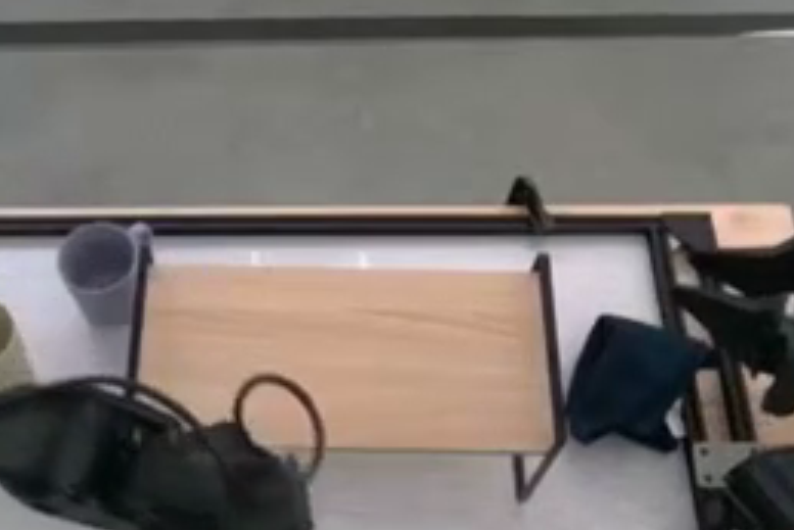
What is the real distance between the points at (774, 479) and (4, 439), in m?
0.70
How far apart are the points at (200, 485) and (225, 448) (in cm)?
17.1
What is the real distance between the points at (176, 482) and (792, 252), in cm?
45.2
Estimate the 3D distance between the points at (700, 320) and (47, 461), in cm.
44.5
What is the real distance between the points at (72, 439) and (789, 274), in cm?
50.5
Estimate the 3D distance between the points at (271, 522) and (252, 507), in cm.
2.2
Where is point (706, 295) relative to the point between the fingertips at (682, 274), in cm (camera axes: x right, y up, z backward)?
0.3, -1.7, 3.4
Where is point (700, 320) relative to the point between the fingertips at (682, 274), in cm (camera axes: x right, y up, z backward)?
0.3, -3.4, 2.3
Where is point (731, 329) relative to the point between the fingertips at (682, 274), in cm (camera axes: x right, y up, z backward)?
1.9, -4.0, 3.5
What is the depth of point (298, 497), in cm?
66.8
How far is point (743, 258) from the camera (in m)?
0.69
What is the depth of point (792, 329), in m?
0.60
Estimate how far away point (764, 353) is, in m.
0.63
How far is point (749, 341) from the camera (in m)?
0.65
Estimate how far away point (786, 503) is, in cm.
89.5
